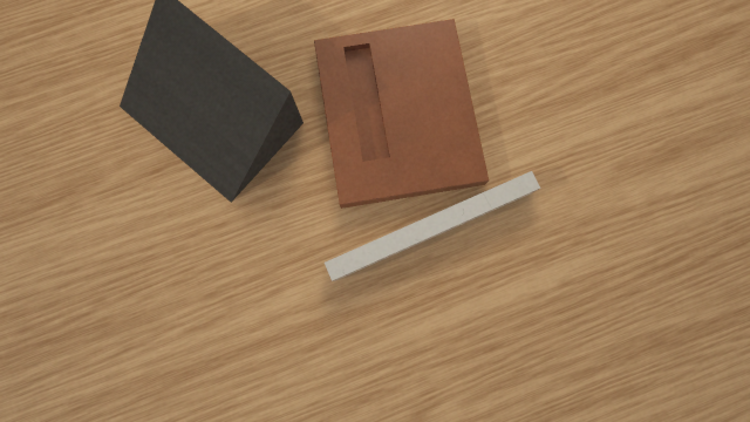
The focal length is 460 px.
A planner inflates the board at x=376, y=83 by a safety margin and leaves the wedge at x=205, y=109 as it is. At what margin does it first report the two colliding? 1.6cm.
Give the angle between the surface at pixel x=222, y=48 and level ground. 35°.
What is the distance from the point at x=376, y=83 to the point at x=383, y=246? 10.7cm.
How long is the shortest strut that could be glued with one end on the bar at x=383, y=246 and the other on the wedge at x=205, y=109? 7.3cm.
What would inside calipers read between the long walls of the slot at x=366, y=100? 1.7cm.
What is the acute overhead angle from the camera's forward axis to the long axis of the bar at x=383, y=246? 66°.
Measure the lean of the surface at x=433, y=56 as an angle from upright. 90°.
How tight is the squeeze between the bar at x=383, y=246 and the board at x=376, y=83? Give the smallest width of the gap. 0.5cm.
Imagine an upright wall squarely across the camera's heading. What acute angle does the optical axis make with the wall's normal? 80°.
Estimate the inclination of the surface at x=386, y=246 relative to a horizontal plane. 1°.
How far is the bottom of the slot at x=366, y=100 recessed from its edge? 0.6cm.
